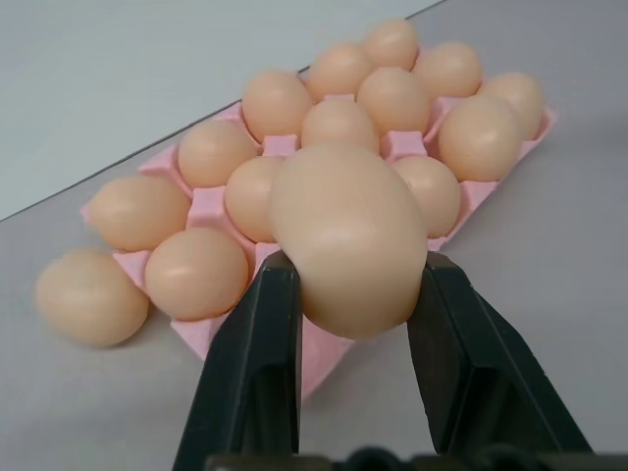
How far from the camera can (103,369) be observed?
16.3 centimetres

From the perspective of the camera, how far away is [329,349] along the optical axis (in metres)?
0.14

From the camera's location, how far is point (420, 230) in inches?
3.57

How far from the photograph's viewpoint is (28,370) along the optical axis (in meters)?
0.16

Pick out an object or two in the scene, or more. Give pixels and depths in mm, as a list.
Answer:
- egg (347, 235): 83 mm
- carton (201, 211): 166 mm

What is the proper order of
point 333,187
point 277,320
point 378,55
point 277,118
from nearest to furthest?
point 277,320 < point 333,187 < point 277,118 < point 378,55

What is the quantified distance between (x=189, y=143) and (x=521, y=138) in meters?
0.16

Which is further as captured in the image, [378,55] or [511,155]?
[378,55]

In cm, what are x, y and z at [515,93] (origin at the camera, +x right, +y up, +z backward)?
(10.9, 7.8, -20.7)

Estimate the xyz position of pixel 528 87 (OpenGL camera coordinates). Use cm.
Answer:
(11.7, 8.2, -20.8)

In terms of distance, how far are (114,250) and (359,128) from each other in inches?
4.87

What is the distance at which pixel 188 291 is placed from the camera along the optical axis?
0.14 m

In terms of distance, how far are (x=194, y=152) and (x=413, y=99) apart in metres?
0.11

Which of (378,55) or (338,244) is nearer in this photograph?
(338,244)

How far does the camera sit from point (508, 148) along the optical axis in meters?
0.18

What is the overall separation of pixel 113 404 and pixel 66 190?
0.14 meters

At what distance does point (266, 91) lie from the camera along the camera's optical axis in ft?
0.66

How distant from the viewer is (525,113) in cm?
20.6
